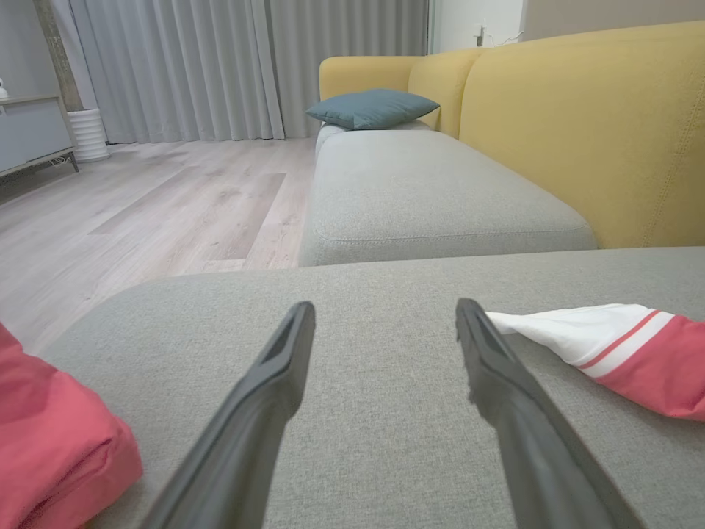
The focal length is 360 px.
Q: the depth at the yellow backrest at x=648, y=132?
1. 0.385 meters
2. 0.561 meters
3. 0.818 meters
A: 2
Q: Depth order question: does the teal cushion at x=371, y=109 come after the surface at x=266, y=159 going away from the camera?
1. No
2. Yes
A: 1
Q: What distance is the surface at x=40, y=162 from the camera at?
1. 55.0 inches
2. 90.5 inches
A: 2
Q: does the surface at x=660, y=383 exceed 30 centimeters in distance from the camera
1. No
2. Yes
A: 1
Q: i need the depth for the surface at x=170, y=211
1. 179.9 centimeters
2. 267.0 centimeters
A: 1
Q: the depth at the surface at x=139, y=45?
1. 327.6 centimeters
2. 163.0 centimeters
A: 1
